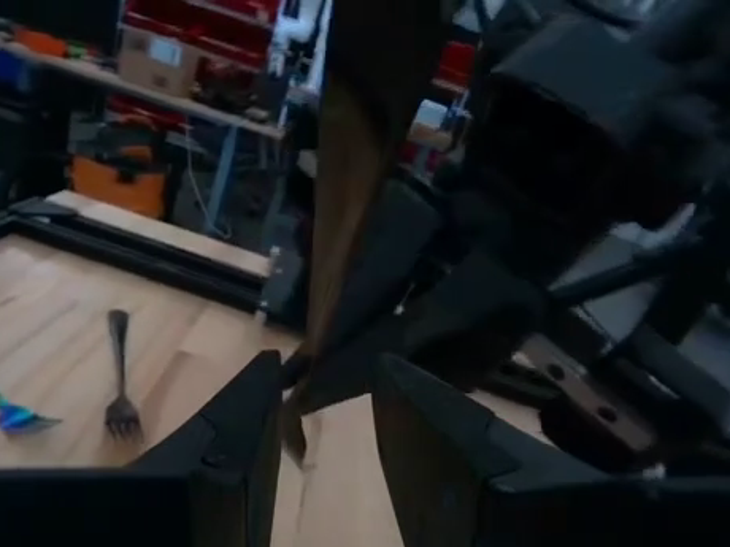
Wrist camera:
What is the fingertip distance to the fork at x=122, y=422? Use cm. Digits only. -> 31.2
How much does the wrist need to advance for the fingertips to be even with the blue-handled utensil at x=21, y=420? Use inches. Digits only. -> 8.0
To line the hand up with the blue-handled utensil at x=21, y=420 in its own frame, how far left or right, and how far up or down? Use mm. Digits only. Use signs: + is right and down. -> (-196, 149)
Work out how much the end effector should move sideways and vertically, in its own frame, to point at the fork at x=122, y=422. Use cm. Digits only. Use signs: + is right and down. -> (-13.5, 16.7)
